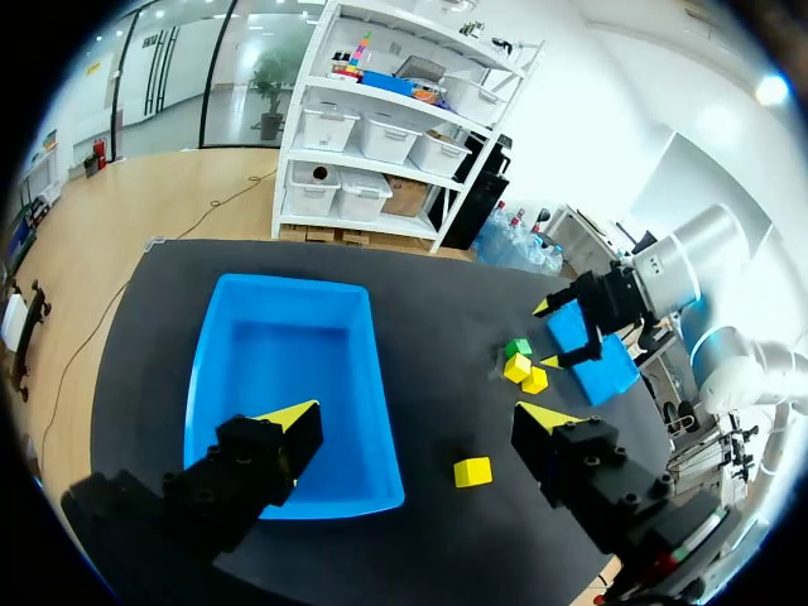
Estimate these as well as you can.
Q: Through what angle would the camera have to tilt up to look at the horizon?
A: Approximately 43 deg
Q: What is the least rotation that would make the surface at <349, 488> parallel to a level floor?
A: Approximately 2 deg
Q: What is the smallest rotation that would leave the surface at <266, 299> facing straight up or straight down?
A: Approximately 89 deg
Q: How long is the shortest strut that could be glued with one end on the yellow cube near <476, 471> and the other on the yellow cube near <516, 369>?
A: Approximately 153 mm
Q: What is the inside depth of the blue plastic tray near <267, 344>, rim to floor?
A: Approximately 68 mm
